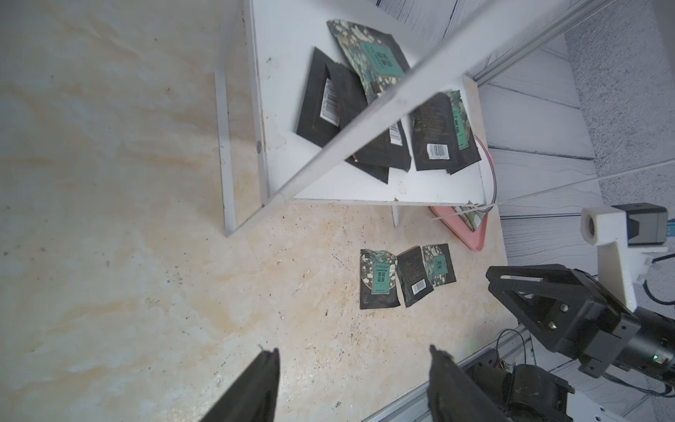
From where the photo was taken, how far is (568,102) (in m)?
0.607

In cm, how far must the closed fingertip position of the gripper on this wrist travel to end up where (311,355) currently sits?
24.9

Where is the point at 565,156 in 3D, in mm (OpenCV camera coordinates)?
(570, -165, 612)

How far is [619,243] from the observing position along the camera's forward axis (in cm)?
21.4

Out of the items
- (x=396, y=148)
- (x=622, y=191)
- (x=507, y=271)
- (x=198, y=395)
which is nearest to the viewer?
(x=396, y=148)

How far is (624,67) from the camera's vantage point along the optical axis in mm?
538

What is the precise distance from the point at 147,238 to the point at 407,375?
0.413 m

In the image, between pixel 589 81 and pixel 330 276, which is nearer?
pixel 330 276

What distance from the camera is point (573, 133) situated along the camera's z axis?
23.62 inches

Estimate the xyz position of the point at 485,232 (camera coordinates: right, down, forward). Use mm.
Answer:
(356, 21, 604)

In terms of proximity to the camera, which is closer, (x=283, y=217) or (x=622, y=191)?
(x=283, y=217)

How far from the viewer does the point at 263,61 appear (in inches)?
6.38

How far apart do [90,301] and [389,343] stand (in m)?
0.366

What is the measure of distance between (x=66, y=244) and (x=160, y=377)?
0.454ft

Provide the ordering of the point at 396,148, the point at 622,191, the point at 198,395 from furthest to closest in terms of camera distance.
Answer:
the point at 622,191
the point at 198,395
the point at 396,148

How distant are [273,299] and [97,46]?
307 millimetres

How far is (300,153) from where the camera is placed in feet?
0.545

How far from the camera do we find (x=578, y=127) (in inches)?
23.34

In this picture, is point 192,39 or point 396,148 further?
point 192,39

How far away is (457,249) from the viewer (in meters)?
0.544

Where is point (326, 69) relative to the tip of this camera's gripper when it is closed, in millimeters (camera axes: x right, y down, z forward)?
(-15, -165, 92)

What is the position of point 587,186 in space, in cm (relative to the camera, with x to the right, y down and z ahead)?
(59.4, -8.7, 58.0)

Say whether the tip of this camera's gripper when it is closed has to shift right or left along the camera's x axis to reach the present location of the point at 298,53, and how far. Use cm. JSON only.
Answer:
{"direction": "left", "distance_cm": 3.6}

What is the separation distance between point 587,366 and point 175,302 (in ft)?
1.305

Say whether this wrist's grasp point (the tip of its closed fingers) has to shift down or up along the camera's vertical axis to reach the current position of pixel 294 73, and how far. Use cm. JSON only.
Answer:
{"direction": "up", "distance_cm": 15.4}

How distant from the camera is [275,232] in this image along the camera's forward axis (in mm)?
311

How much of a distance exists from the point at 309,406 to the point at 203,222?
25.0 cm
